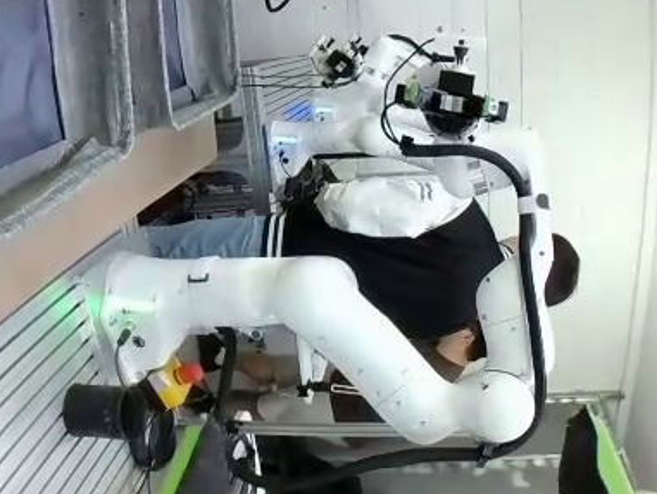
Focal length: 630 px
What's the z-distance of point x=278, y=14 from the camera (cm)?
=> Maybe 352.6 centimeters.
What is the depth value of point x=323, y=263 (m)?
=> It's roughly 0.928 meters from the lens.
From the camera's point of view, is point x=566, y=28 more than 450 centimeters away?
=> No
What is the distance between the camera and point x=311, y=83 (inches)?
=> That's 80.8 inches.
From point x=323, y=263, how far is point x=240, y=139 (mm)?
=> Best guess: 1213 millimeters.
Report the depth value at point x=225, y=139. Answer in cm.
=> Close to 204.1 centimeters.
